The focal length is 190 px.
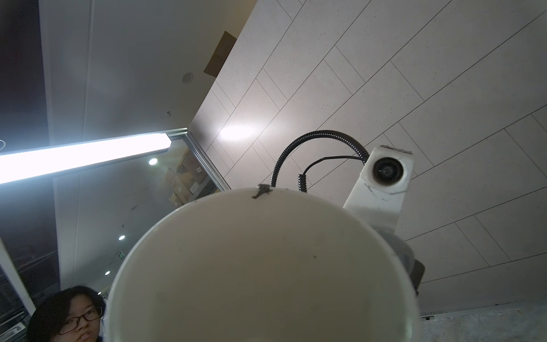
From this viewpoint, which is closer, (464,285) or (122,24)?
(464,285)

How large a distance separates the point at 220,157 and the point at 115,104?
1.677 metres

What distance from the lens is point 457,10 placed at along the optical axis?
370mm

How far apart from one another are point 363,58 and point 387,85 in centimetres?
8.6

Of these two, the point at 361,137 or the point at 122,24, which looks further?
the point at 122,24

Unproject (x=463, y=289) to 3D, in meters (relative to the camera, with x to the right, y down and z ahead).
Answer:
(0.517, 0.252, 0.493)

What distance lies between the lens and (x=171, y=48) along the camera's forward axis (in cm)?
174.3

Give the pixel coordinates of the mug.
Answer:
(259, 267)

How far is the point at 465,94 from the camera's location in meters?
0.396

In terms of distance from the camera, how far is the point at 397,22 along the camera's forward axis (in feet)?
1.372

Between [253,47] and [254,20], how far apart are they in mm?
65

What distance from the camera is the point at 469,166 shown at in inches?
16.69

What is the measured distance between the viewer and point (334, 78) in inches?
20.09

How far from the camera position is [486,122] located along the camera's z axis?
393 millimetres

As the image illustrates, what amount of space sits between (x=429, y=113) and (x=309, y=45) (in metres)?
0.333

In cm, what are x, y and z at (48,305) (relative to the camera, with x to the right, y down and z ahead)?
(-78.1, 40.7, 68.9)

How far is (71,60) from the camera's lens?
54.01 inches

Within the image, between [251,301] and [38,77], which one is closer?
[251,301]
